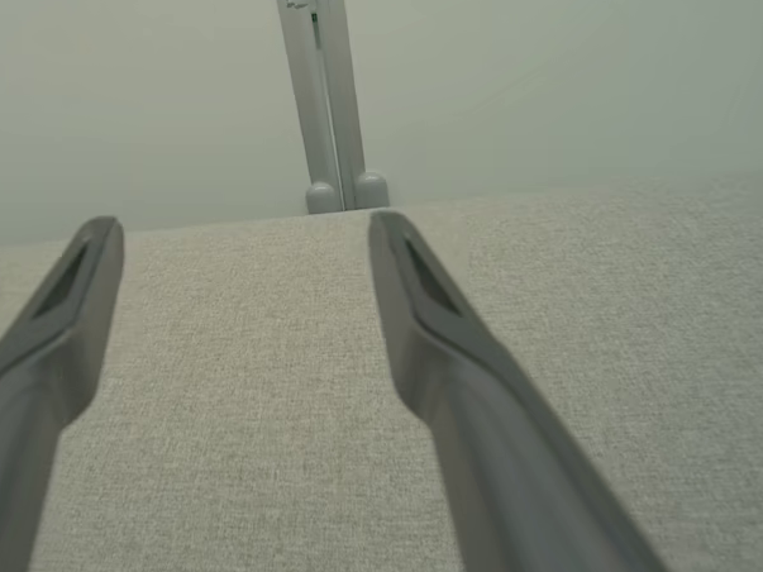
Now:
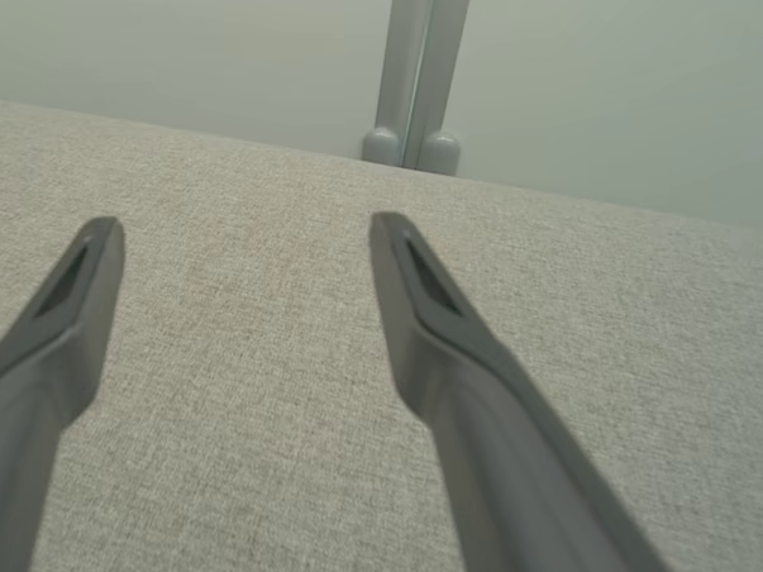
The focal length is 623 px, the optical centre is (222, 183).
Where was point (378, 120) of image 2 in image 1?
[313, 177]
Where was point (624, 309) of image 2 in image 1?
[474, 268]
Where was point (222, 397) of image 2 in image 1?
[209, 399]
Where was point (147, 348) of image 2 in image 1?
[153, 384]
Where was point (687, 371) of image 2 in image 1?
[515, 297]
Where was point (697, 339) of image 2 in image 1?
[524, 274]
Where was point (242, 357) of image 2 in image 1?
[218, 371]
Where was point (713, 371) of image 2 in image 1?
[533, 292]
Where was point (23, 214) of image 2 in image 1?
hidden
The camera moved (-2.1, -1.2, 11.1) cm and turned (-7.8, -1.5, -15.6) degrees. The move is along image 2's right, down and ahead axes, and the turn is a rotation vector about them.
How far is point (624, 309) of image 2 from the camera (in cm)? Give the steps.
Same point in image 1: (474, 268)
Lens distortion: small
Without the rotation = (474, 268) rotated by (7.8, 1.5, 15.6) degrees = (468, 250)
Parallax in x = 468 − 624 = -156 px
Pixels from centre = 468 − 222 = 246 px
Depth = (focal length × move right − pixels from centre × move ahead) ÷ parallax = (623 × (-2.1) − 246 × 11.1) ÷ (-156) = (-1308.3 − 2730.6) ÷ (-156) = -4038.9 ÷ (-156) = 25.9 cm
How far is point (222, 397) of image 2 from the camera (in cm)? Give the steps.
Same point in image 1: (209, 399)
Lens distortion: small
Without the rotation = (209, 399) rotated by (7.8, 1.5, 15.6) degrees = (181, 300)
Parallax in y = 300 − 397 = -97 px
Pixels from centre = 300 − 183 = 117 px
Depth = (focal length × move down − pixels from centre × move ahead) ÷ parallax = (623 × (-1.2) − 117 × 11.1) ÷ (-97) = (-747.6 − 1298.7) ÷ (-97) = -2046.3 ÷ (-97) = 21.1 cm
